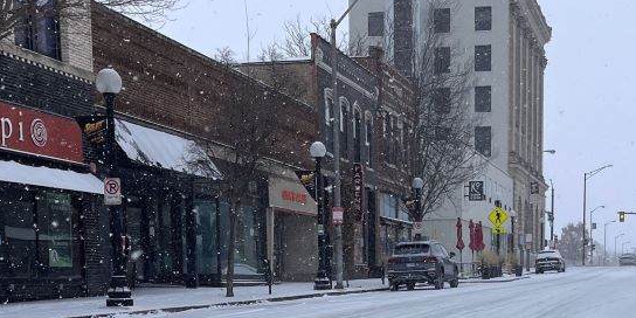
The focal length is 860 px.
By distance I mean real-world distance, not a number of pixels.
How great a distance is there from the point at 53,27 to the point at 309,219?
1619 cm

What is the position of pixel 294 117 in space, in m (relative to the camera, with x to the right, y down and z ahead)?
(-0.88, -1.63, 34.82)

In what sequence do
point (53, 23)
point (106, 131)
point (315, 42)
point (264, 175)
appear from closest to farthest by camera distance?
point (106, 131), point (53, 23), point (264, 175), point (315, 42)

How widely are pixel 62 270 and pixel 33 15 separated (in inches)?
351

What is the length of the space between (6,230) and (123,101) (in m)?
5.64

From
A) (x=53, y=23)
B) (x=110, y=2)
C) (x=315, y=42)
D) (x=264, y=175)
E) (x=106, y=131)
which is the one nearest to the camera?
(x=110, y=2)

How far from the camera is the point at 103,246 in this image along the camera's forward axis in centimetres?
2406

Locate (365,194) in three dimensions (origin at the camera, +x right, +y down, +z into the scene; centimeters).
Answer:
(230, 171, 4098)

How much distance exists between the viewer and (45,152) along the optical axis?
21.6m

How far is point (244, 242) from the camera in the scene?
30.9 m

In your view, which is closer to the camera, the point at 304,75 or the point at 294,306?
the point at 294,306

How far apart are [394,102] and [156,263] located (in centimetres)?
2179

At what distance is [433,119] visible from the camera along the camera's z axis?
4238 cm

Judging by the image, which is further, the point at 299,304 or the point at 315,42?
the point at 315,42

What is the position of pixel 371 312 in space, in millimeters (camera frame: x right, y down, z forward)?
(935, 2682, 14891)

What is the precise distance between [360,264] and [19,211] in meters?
21.0

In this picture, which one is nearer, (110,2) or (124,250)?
(110,2)

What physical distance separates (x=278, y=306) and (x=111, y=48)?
971 cm

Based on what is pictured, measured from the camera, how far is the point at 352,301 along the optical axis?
67.5 feet

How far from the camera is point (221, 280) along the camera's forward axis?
28872 mm

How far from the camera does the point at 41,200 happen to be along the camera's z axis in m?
21.7

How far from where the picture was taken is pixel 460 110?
47.0 metres

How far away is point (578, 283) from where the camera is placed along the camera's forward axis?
99.1 ft
